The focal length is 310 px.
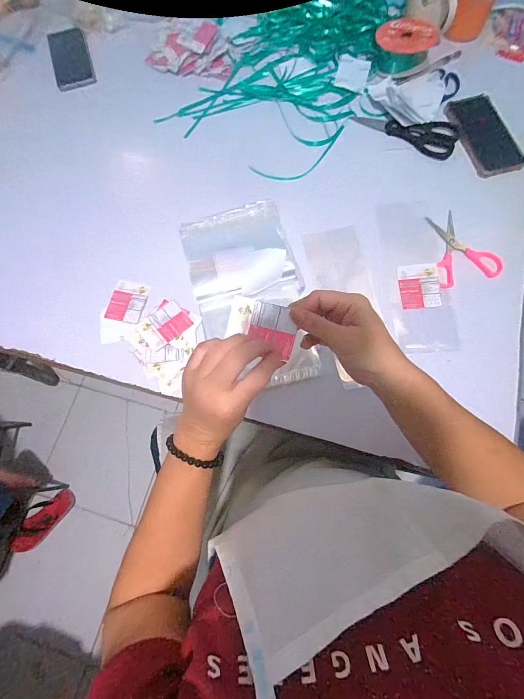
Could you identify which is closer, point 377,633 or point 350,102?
point 377,633

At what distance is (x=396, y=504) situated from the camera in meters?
0.255

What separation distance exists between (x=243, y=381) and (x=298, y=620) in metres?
0.177

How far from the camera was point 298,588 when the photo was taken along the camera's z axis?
222mm

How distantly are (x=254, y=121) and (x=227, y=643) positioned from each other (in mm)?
749

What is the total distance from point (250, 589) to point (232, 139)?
0.685m

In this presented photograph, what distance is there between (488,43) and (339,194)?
1.497ft

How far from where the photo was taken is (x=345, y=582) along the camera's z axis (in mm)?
221

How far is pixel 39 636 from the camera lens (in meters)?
1.050

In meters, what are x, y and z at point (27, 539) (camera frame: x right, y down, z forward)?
(-0.833, 0.676, 1.110)

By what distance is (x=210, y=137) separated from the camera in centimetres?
60.4

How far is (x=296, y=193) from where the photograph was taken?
0.557 m

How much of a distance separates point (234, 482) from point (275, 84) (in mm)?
765

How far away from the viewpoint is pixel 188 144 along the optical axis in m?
0.603

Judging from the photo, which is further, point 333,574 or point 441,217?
point 441,217

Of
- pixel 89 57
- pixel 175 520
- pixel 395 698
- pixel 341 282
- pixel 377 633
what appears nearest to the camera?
pixel 395 698

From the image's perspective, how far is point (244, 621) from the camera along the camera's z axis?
0.661 ft

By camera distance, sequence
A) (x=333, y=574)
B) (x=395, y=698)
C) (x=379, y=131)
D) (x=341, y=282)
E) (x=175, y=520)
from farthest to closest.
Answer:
(x=379, y=131)
(x=341, y=282)
(x=175, y=520)
(x=333, y=574)
(x=395, y=698)

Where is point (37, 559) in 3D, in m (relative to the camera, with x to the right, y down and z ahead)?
(-0.797, 0.746, 1.109)

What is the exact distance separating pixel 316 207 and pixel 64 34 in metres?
0.701

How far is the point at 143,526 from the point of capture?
33.0cm

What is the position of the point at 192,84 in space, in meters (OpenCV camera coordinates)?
(-0.141, -0.537, 0.633)

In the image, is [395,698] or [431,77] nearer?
[395,698]
